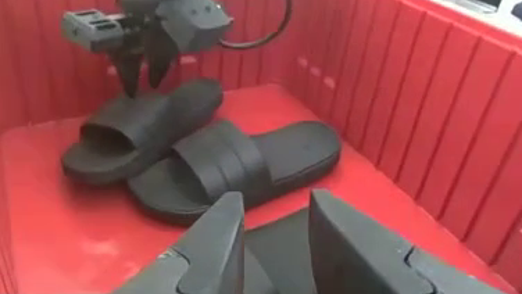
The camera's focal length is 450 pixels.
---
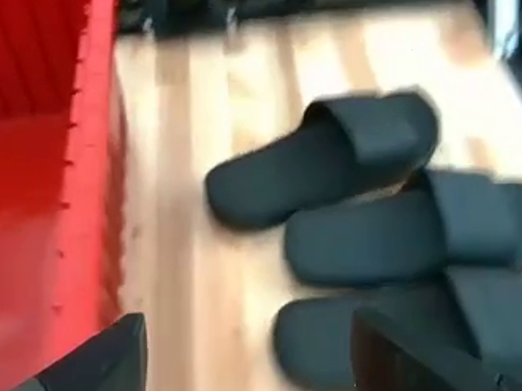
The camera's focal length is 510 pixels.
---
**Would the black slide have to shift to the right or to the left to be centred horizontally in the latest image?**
left

